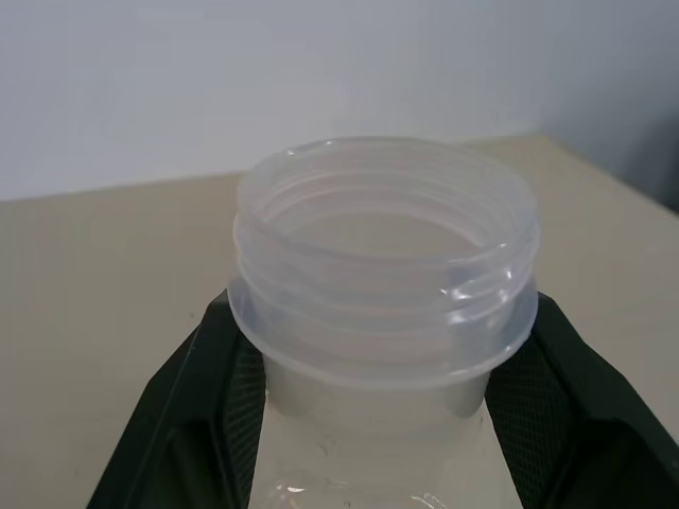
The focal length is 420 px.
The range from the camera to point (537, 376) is 66 millimetres.
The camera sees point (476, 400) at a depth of 75 millimetres.
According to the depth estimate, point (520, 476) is 71 millimetres from the camera.
